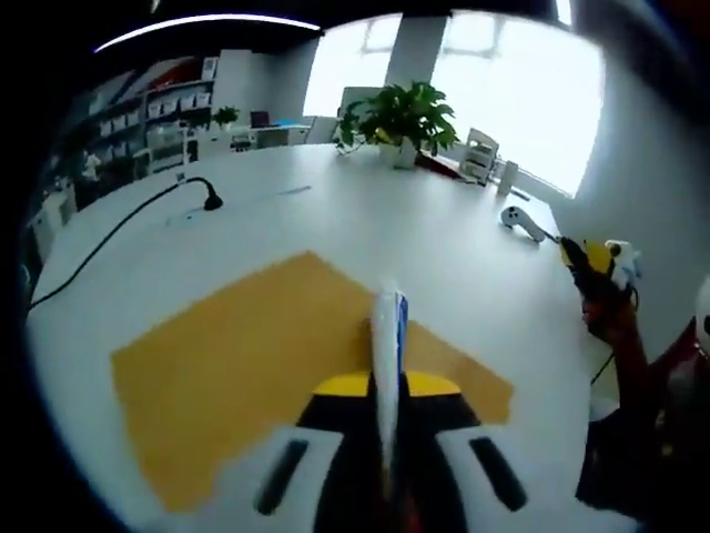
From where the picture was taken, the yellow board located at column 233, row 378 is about 11.9 cm away.
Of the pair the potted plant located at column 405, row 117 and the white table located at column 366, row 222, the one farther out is the potted plant.
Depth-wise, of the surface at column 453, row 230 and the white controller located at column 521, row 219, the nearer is the surface at column 453, row 230.
